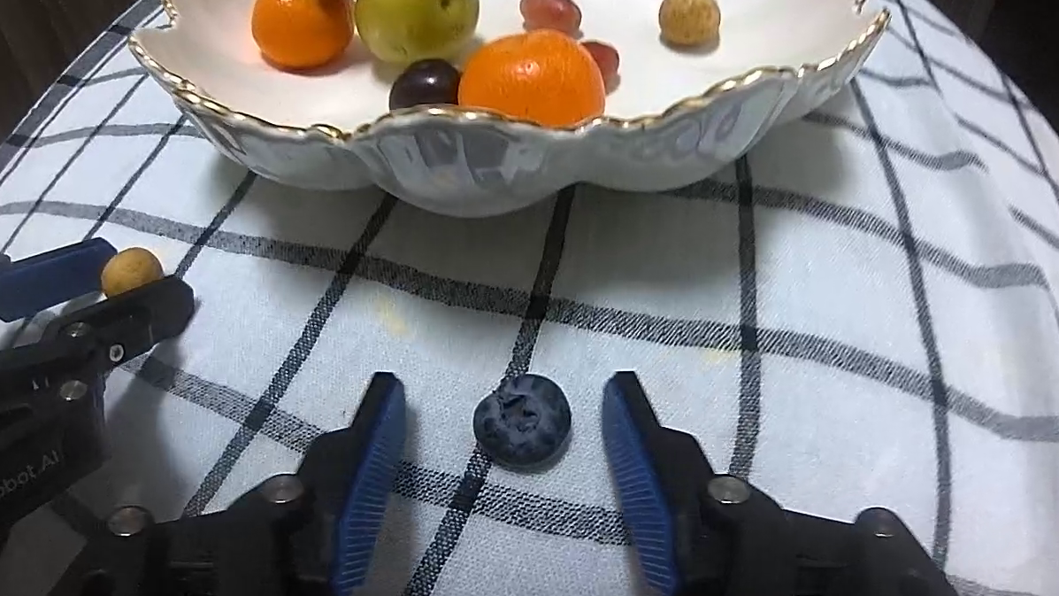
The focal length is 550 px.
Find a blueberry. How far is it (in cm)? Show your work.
Pixel: (522, 421)
Opposite edges: (489, 455), (561, 389)
Span in pixels = sqrt((561 - 489)**2 + (455 - 389)**2) = 98 px
True span ~ 2.2 cm
Distance from the camera = focal length * true span / span in pixels = 550 * 2.2 / 98 = 12.3 cm
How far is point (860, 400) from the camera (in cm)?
11.7
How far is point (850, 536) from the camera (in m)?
0.065
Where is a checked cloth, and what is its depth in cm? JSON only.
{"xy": [891, 309], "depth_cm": 13.1}
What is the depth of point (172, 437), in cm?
12.5
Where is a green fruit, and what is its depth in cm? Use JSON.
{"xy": [418, 2], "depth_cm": 18.3}
